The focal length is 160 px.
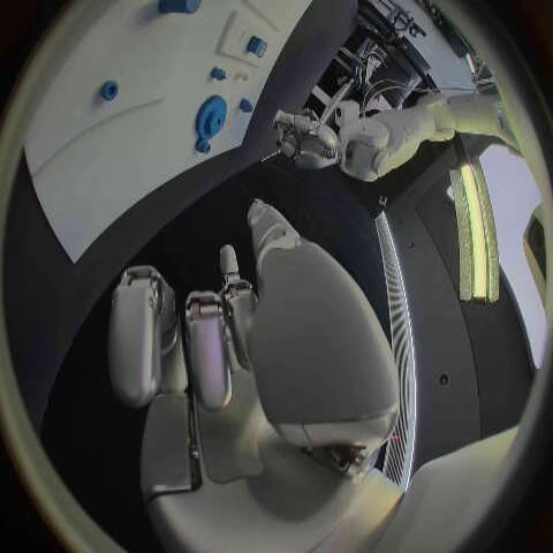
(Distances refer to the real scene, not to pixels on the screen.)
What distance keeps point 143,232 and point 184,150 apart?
13.9 cm

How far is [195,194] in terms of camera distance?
1.068 ft

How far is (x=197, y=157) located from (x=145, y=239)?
0.162 meters

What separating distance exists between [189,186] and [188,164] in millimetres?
59

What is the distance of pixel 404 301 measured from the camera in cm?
125.9

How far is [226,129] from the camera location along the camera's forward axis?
25.4cm

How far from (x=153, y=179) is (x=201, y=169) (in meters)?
0.127

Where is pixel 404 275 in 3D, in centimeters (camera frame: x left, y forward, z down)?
(-151.1, 138.7, -0.3)

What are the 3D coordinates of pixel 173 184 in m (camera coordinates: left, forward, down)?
(0.180, 0.231, -0.134)

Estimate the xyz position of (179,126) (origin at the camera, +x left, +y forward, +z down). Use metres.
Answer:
(0.129, 0.153, -0.167)

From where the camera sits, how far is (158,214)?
0.791 feet

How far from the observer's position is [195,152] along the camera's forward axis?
0.223 m

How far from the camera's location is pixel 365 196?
2.289 m

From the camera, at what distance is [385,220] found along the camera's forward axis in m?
2.098

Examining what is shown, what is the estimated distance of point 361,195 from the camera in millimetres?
2317

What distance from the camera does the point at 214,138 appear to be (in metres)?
0.244

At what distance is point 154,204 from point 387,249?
7.927ft
